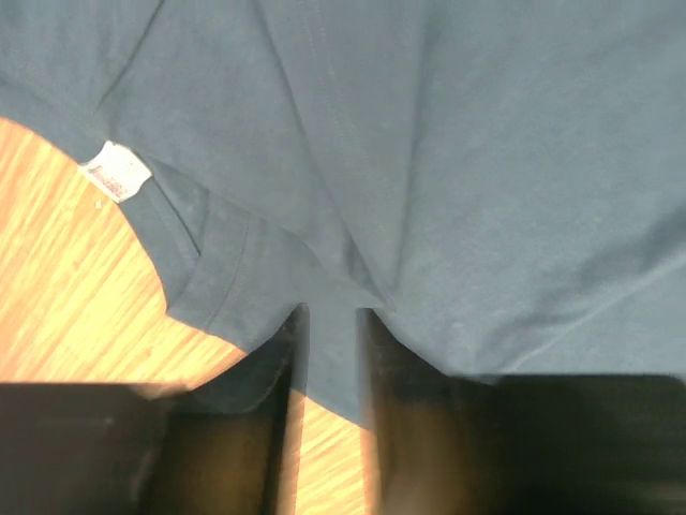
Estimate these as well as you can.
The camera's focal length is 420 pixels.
**Question:** To put the cloth at x=461, y=168 dead centre, is aiming the camera a bit more to the right the correct fix?
**Answer:** yes

**Question:** Splitting the image down the middle and listing items per half, on which half's list, left or right, does the cloth at x=461, y=168 not appear?
**Answer:** left

